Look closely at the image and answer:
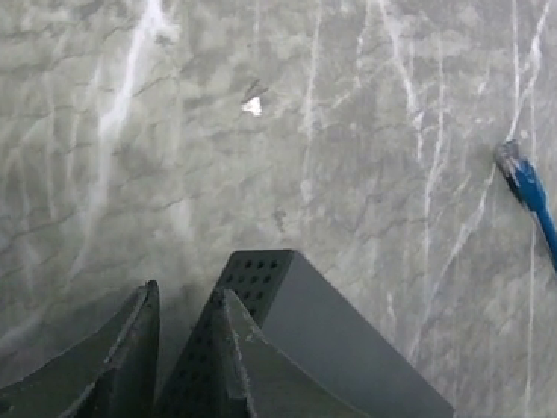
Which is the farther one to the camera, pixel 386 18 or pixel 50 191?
pixel 386 18

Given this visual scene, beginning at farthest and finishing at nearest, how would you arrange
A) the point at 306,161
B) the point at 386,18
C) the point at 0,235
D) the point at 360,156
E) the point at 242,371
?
the point at 386,18 → the point at 360,156 → the point at 306,161 → the point at 0,235 → the point at 242,371

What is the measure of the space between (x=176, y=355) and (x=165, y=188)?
4.6 centimetres

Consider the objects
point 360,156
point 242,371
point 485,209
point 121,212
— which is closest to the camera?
point 242,371

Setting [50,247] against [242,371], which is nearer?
[242,371]

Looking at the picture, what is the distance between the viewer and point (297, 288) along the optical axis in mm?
161

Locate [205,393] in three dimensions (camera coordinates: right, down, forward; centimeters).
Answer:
(-1.9, 4.7, 14.9)

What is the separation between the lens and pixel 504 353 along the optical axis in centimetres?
30.0

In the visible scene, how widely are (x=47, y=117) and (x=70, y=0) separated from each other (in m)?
0.031

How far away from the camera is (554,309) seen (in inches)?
13.69

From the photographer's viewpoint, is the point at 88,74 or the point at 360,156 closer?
the point at 88,74

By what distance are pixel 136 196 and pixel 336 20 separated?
112mm

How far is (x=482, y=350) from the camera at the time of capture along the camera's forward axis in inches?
11.18

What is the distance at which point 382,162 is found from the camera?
9.36 inches

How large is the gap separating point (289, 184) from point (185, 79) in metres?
0.051

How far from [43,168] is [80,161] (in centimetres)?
1.0

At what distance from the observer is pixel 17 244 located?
0.130 m

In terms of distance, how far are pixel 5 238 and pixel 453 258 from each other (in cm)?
19.9

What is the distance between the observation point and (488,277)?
0.294m

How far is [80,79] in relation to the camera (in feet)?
0.477

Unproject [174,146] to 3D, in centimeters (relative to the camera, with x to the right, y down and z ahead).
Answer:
(-2.9, -1.8, 16.5)

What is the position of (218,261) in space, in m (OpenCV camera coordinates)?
(-0.018, 0.015, 0.173)

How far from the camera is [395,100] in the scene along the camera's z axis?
24.8 cm
